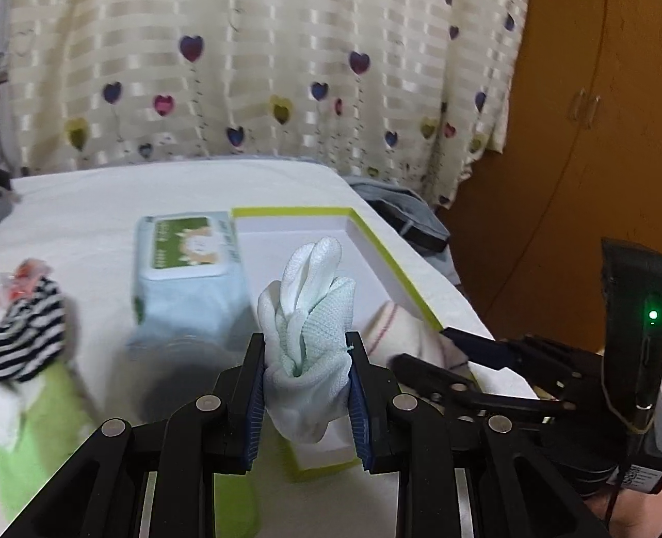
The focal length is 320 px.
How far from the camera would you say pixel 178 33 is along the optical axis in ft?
1.562

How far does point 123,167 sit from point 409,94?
75.7 cm

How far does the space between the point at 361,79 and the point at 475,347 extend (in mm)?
795

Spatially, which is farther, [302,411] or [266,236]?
[266,236]

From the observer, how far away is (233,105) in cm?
59.3

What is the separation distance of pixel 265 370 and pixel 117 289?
0.241 metres

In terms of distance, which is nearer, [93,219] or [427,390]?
[427,390]

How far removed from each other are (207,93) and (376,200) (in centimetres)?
46.1

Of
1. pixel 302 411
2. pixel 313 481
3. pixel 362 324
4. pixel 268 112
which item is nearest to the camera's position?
pixel 302 411

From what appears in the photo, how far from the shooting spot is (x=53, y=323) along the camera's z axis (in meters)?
0.153

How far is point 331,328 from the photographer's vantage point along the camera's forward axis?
0.113m

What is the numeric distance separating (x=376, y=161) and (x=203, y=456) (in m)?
0.949

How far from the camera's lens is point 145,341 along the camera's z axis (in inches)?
7.09

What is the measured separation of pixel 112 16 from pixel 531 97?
1097 millimetres

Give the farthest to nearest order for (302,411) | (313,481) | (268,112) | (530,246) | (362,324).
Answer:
(530,246) → (268,112) → (362,324) → (313,481) → (302,411)

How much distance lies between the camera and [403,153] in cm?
91.9

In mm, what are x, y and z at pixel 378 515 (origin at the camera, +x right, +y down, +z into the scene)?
(36, 163, 163)

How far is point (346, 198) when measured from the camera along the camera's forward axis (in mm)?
501

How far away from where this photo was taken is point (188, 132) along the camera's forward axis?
0.636 meters

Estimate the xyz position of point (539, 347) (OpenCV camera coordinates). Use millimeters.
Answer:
(145, 55, 181)

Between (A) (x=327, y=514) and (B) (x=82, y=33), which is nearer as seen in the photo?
(A) (x=327, y=514)

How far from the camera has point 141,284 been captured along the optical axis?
0.625 ft

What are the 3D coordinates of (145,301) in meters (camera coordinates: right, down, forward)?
(-0.120, 0.022, 0.182)
